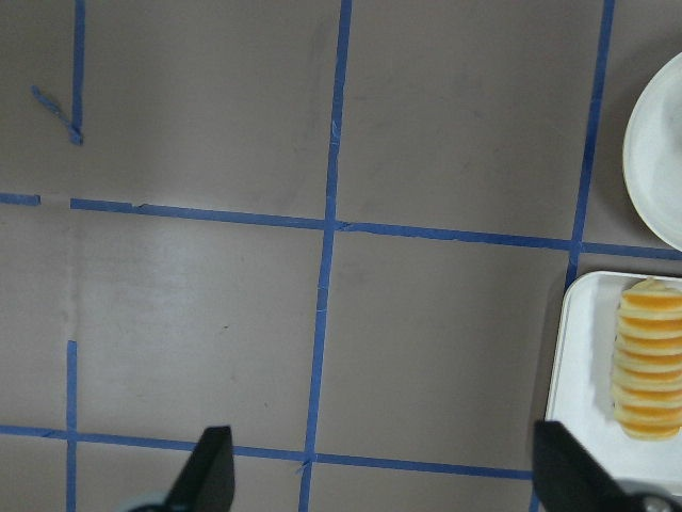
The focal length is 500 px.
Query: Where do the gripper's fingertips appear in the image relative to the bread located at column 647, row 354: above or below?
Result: Below
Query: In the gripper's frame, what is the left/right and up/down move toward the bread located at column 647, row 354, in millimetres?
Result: 263 mm right, 60 mm down
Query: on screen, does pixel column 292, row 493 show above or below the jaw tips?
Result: Below
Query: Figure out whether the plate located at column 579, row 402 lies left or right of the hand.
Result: Right
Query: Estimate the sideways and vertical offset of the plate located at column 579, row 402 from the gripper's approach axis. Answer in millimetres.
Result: 221 mm right, 121 mm down
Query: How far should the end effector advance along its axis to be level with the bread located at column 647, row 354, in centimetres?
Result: 28.7 cm
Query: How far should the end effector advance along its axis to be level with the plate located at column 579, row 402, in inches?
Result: 12.8 in
